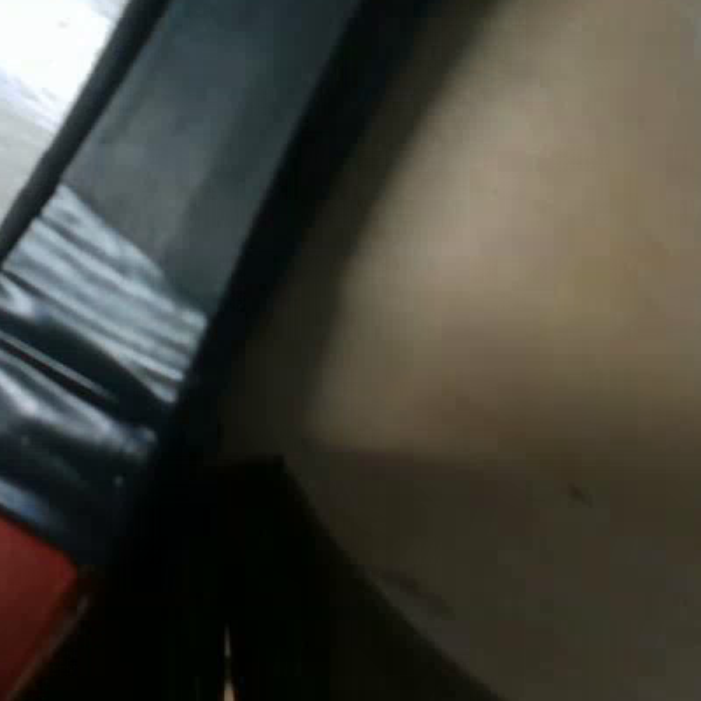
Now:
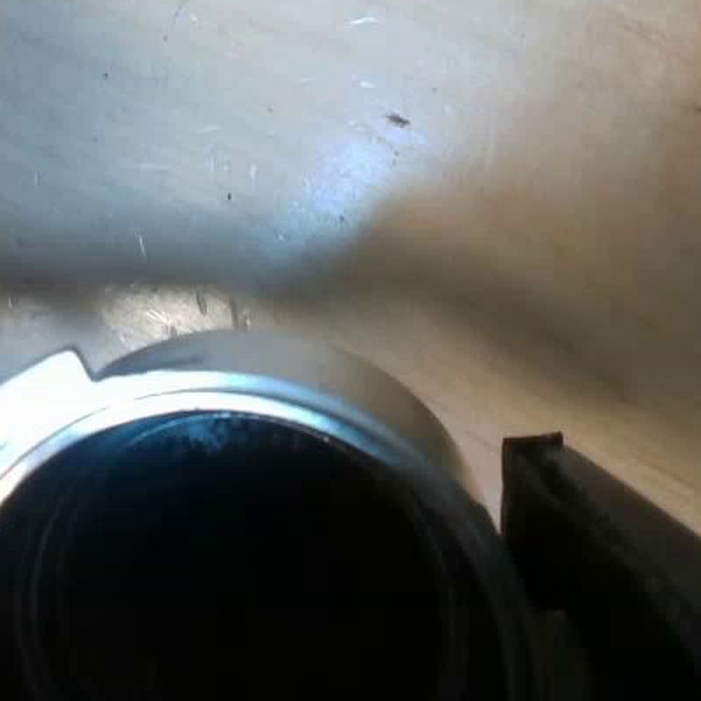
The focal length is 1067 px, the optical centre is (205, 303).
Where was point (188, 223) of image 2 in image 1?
out of view
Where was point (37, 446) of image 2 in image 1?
out of view
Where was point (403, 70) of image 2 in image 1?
out of view
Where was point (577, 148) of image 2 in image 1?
out of view
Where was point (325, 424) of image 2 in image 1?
out of view
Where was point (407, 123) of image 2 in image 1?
out of view
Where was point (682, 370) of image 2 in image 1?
out of view
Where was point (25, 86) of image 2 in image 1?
out of view
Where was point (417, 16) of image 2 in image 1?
out of view
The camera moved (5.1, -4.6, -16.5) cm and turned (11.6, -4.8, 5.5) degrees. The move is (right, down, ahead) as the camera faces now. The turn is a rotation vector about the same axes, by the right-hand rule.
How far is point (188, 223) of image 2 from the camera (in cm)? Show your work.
Same point in image 1: out of view, so can't triangulate
Depth ≈ 24.1 cm
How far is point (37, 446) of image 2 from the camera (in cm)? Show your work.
Same point in image 1: out of view, so can't triangulate
Depth ≈ 10.1 cm
